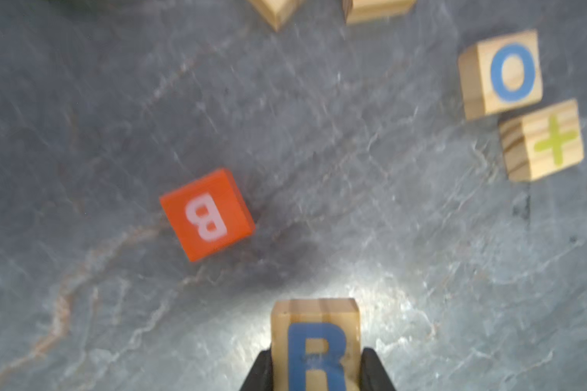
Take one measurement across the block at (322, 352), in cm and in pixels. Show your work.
Physical size ≈ 2.8 cm
Opposite edges: (271, 354), (360, 352)
Size in the image = sqrt((360 - 271)^2 + (354 - 352)^2) = 89 px
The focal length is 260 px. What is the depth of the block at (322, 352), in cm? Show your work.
Depth = focal length * physical size / size in the image = 260 * 2.8 / 89 = 8.2 cm
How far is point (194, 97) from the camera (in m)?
0.119
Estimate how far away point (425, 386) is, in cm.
15.1
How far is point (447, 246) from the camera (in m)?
0.142
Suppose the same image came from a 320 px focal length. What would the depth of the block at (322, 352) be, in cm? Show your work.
Depth = focal length * physical size / size in the image = 320 * 2.8 / 89 = 10.1 cm
